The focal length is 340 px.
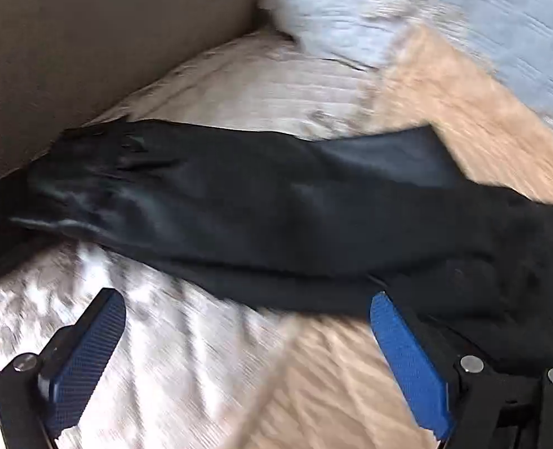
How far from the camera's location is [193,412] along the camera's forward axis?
12.0 cm

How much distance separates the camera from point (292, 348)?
14.4 cm

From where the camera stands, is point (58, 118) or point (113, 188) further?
point (58, 118)

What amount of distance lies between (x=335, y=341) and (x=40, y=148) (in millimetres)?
214

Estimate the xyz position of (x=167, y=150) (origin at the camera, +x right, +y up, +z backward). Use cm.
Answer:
(-5.8, 3.9, -17.4)

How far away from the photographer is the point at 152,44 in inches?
9.62

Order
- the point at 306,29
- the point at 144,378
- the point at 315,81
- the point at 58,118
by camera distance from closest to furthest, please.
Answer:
the point at 144,378 < the point at 58,118 < the point at 315,81 < the point at 306,29

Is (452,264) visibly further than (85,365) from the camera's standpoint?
Yes

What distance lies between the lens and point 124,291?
0.474 feet

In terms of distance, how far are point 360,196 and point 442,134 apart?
195mm

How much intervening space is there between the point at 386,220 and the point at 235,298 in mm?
84

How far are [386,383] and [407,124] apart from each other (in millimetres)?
235

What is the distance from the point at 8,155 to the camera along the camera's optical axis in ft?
0.525

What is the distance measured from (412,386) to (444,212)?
119 mm

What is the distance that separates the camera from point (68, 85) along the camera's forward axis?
18.3cm

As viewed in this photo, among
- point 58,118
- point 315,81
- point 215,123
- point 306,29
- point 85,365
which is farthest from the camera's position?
point 306,29

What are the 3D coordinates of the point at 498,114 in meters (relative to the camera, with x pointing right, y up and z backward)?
(0.272, 0.124, -0.334)

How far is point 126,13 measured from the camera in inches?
7.85

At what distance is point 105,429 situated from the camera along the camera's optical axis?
0.343ft

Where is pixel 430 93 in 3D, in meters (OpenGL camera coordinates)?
(0.177, 0.143, -0.338)

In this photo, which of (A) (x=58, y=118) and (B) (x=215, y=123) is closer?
(A) (x=58, y=118)

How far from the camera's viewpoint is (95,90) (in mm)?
210

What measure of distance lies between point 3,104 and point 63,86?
0.048m
